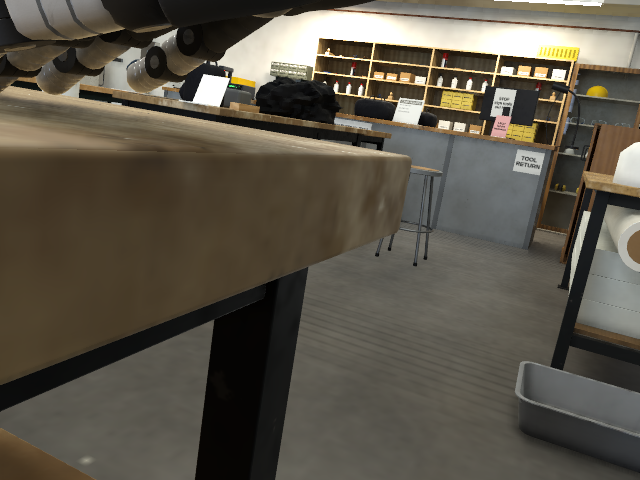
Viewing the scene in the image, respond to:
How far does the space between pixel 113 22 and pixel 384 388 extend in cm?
187.5

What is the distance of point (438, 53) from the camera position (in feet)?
23.190

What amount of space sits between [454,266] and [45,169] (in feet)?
13.196

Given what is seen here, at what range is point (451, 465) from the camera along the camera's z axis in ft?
5.040

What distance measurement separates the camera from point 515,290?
358.8 centimetres

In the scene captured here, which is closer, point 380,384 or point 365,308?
point 380,384

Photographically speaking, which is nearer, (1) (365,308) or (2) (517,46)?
(1) (365,308)

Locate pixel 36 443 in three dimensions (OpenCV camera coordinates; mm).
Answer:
(-697, 500, 1351)

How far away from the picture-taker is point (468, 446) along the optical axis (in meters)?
1.646

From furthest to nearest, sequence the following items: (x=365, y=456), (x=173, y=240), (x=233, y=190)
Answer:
(x=365, y=456), (x=233, y=190), (x=173, y=240)

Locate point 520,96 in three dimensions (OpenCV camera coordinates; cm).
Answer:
(191.2, -136.9, 524.4)

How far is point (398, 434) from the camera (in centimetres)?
165.1

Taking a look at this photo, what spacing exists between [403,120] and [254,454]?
5482mm

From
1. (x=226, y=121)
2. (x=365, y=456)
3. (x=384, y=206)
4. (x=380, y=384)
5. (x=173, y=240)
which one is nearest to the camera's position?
(x=173, y=240)

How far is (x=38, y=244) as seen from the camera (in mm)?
121

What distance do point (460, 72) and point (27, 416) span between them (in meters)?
6.564

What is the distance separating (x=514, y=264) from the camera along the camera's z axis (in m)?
4.410

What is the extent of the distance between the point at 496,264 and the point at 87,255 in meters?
4.410

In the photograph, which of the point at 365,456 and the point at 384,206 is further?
the point at 365,456

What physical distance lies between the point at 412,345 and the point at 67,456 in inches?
57.17

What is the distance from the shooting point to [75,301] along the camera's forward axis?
0.134 m

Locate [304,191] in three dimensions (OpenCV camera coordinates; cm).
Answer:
(-0.7, -2.1, 23.5)

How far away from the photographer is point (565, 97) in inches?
251.49
